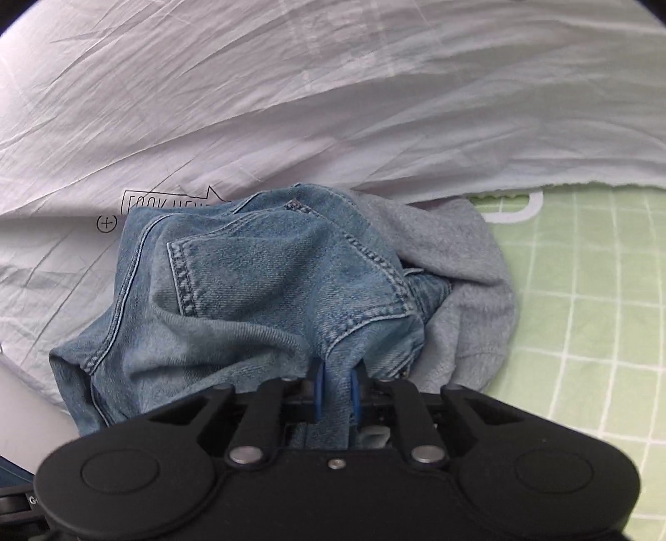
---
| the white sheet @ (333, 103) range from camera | 10 inches |
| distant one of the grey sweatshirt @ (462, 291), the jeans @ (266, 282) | The grey sweatshirt |
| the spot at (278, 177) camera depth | 12 inches |
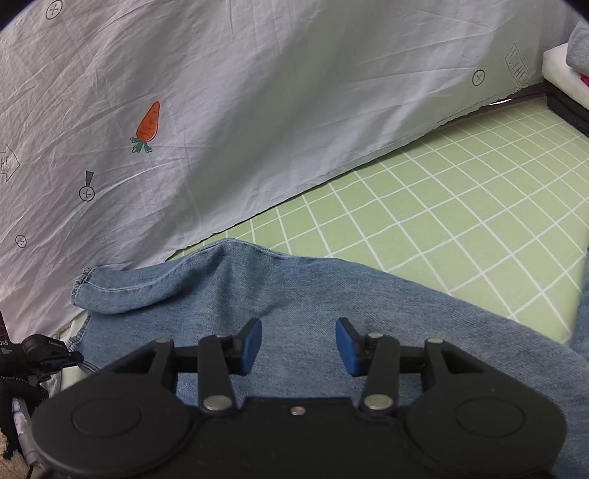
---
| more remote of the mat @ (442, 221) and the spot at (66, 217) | The spot at (66, 217) |
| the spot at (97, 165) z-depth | 11 inches |
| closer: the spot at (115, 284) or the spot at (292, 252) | The spot at (292, 252) |
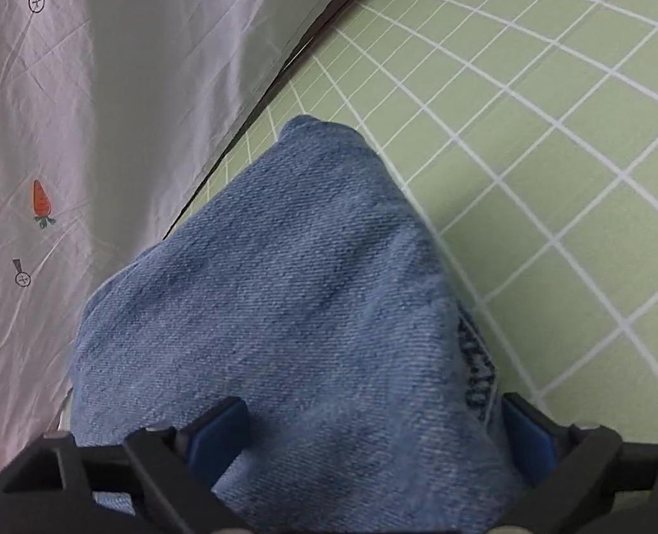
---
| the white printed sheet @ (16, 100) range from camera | 18 inches |
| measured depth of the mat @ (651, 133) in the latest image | 6 inches |
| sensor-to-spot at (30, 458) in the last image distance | 3 inches |
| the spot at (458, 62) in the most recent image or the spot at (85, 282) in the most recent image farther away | The spot at (85, 282) in the most recent image |
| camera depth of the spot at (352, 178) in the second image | 14 inches |
